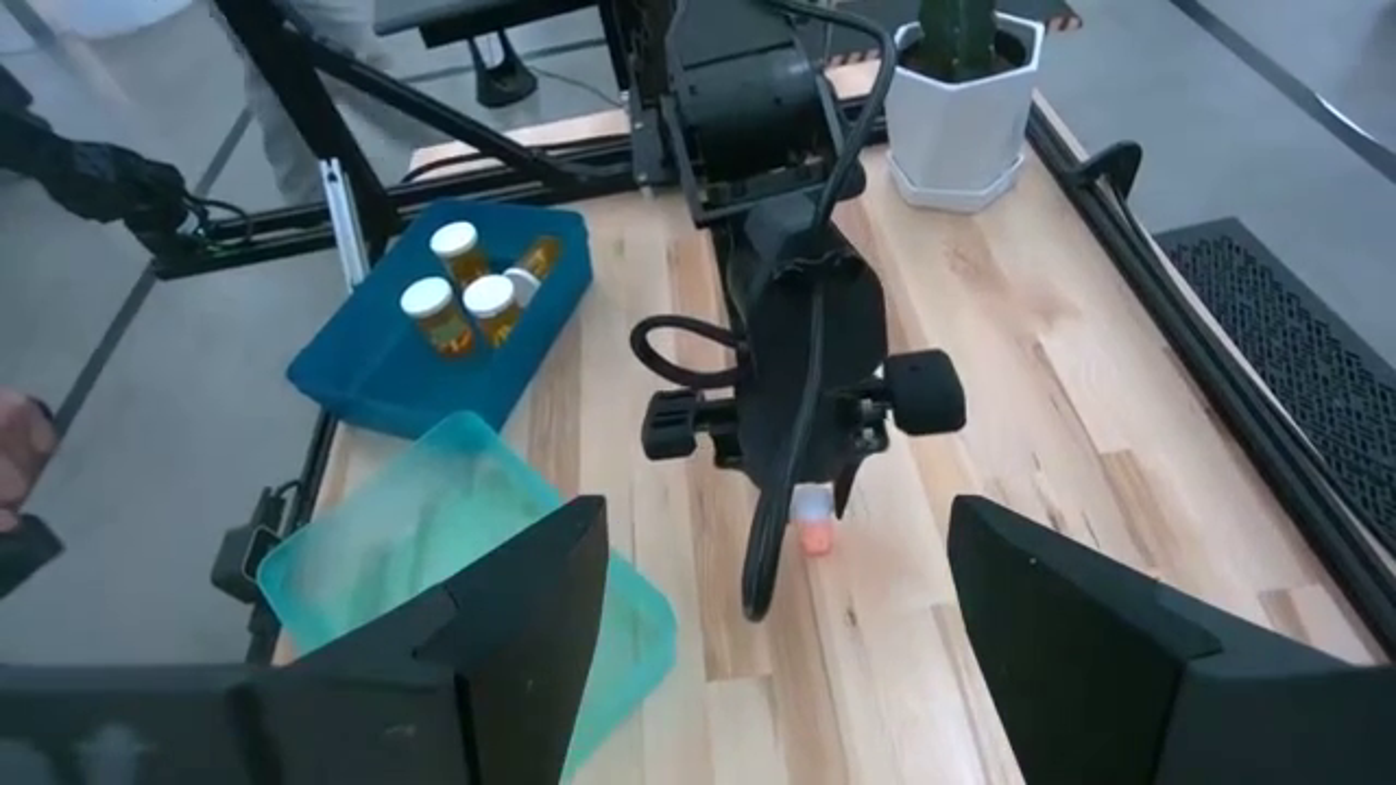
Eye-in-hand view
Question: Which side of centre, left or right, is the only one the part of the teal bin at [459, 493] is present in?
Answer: left

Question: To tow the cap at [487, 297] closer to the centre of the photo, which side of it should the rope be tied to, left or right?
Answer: right

